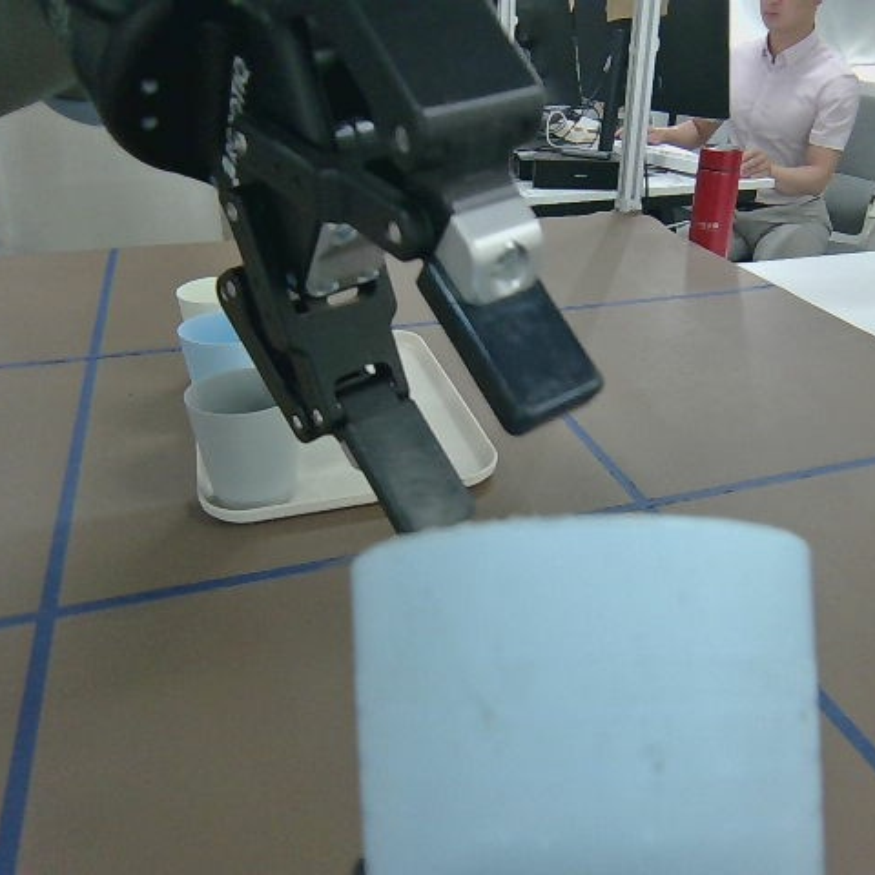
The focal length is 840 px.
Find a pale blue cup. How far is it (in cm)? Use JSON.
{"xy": [586, 691], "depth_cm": 9.7}
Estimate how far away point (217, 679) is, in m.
0.458
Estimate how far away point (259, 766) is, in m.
0.408
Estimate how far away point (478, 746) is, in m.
0.101
